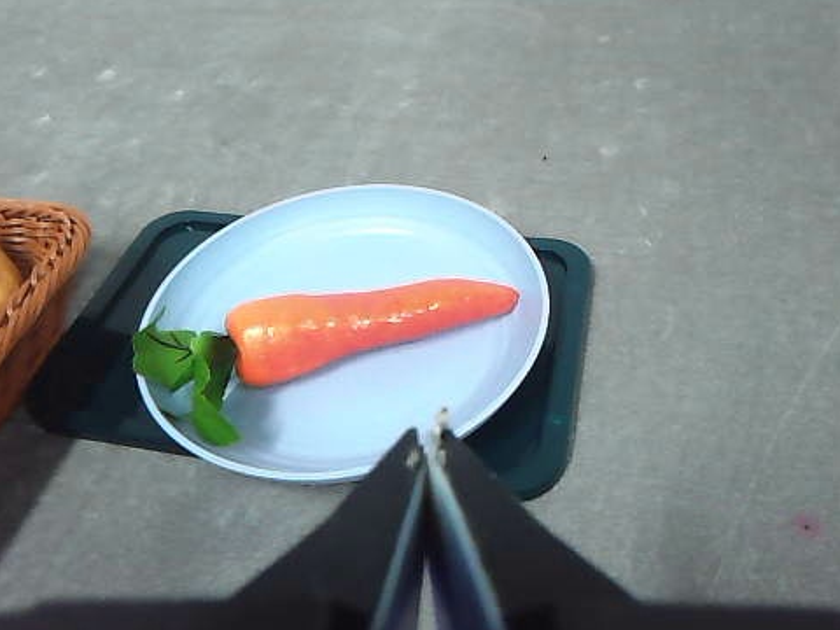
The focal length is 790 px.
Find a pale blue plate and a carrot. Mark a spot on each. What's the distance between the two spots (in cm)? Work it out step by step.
Pale blue plate: pixel (317, 429), depth ≈ 35.6 cm
Carrot: pixel (286, 335), depth ≈ 35.3 cm
Difference across the image ≈ 4.5 cm
Depth difference = 35.6 − 35.3 = 0.3 cm
Straight-line distance = √(difference across the image² + depth difference²) = √(4.5² + 0.3²) = 4.5 cm
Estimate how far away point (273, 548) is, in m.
0.33
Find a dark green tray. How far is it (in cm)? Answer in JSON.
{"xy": [84, 394], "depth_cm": 39.0}
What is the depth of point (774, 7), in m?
0.62
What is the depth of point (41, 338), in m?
0.38
